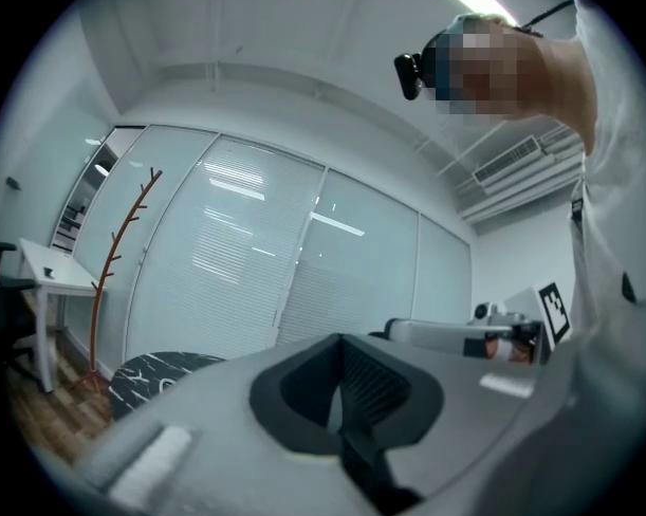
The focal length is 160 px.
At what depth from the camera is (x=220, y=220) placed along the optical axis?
1.106 m

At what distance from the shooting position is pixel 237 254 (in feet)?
3.594

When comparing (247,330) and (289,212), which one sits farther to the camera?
(289,212)

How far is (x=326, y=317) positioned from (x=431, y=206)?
1.875 metres

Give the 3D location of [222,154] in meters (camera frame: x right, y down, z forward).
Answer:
(-0.949, -0.961, 1.212)

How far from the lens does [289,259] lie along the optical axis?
1.193 m

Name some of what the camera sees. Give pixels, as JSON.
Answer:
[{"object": "table", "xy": [148, 375]}, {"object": "coat stand", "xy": [116, 258]}]

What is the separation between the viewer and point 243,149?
128.1 centimetres

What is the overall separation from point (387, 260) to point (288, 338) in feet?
3.541

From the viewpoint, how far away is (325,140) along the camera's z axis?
1529 millimetres

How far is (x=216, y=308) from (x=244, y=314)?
0.207 m

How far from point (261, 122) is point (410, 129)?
1.933 metres

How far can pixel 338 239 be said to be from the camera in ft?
4.380

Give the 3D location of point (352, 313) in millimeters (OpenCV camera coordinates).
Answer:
(236, 449, 1230)

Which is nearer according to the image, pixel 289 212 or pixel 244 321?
pixel 244 321

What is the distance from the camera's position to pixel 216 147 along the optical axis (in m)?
1.210

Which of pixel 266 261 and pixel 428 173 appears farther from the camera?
pixel 428 173

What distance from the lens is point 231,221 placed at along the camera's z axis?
3.702 feet
